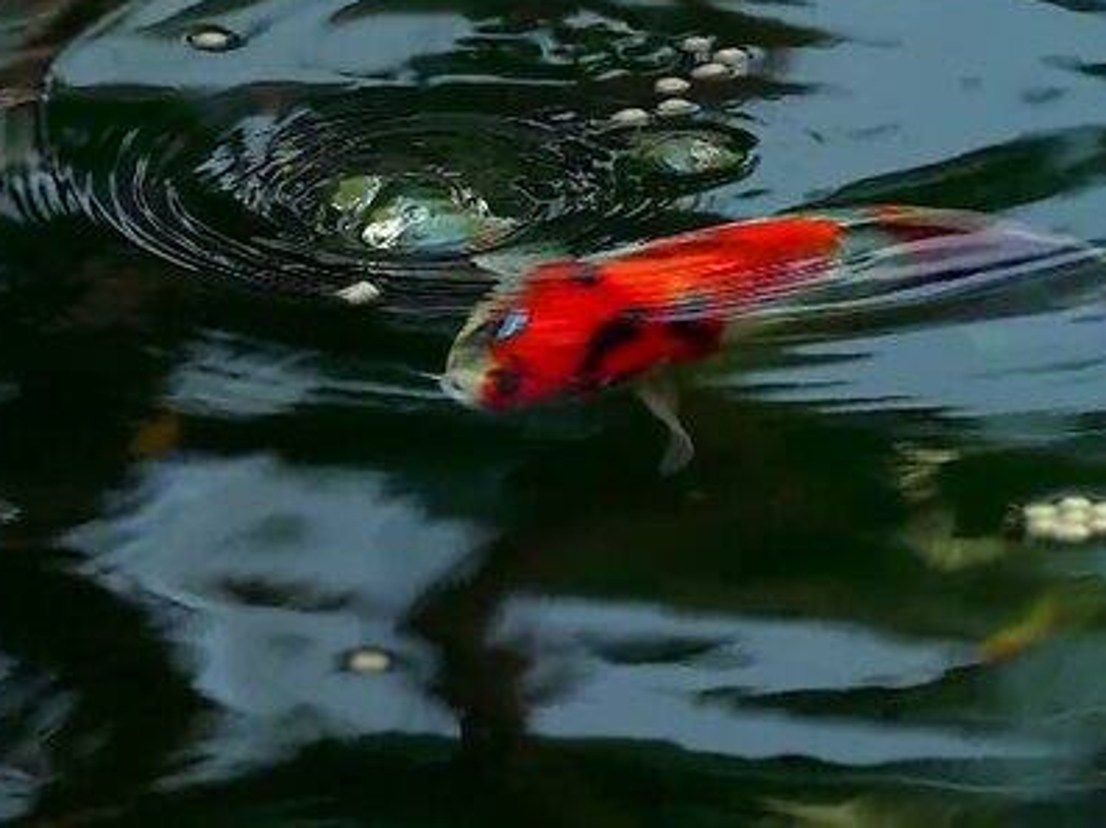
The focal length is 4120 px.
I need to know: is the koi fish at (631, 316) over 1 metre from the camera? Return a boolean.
true

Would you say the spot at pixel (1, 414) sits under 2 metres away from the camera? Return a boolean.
false

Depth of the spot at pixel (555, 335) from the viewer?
I'd estimate 2.59 metres.

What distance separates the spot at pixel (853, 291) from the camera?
The camera is 2.67 metres from the spot at pixel (853, 291).

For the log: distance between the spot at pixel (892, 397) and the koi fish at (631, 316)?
Approximately 0.18 metres.

